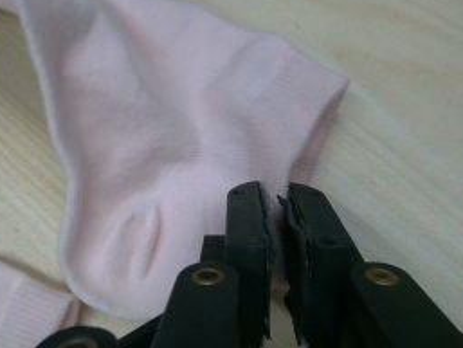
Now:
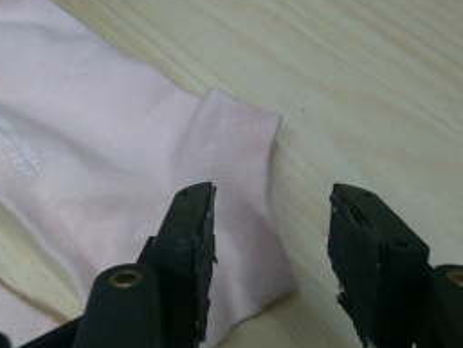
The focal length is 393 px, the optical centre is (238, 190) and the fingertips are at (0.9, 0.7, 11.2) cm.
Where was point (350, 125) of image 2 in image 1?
[353, 38]
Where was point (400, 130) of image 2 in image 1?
[411, 40]
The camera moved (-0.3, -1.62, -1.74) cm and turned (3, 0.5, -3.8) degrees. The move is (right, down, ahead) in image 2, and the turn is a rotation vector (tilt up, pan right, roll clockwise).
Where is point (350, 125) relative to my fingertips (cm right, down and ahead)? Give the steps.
Same point in image 1: (353, 38)
Lens distortion: small
With the camera's turn undone = (353, 38) rotated by (-3, -0.5, 3.8) degrees = (356, 69)
Shift in y = 69 - 125 = -56 px
Pixels from centre = 69 - 190 = -121 px
Depth = (focal length · move down - pixels from centre · move ahead) / shift = (393 · (-1.62) - (-121) · (-1.74)) / (-56) = (-636.66 - 210.54) / (-56) = -847.2 / (-56) = 15.1 cm
Right of the camera = (x - centre x) · depth / focal length = (350 - 238) · 15.1 / 393 = 4.3 cm
Down from the camera = (y - centre y) · depth / focal length = (125 - 190) · 15.1 / 393 = -2.5 cm
Offset = (right, down, depth) - fingertips = (4.3, -2.5, 15.1) - (0.9, 0.7, 11.2) = (3.4, -3.2, 3.9) cm
Between the fingers? no
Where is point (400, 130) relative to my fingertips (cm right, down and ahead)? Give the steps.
Same point in image 1: (411, 40)
Lens distortion: small
With the camera's turn undone = (411, 40) rotated by (-3, -0.5, 3.8) degrees = (413, 75)
Shift in y = 75 - 130 = -55 px
Pixels from centre = 75 - 190 = -115 px
Depth = (focal length · move down - pixels from centre · move ahead) / shift = (393 · (-1.62) - (-115) · (-1.74)) / (-55) = (-636.66 - 200.1) / (-55) = -836.76 / (-55) = 15.2 cm
Right of the camera = (x - centre x) · depth / focal length = (400 - 238) · 15.2 / 393 = 6.3 cm
Down from the camera = (y - centre y) · depth / focal length = (130 - 190) · 15.2 / 393 = -2.3 cm
Offset = (right, down, depth) - fingertips = (6.3, -2.3, 15.2) - (0.9, 0.7, 11.2) = (5.4, -3.0, 4.0) cm
Between the fingers? no
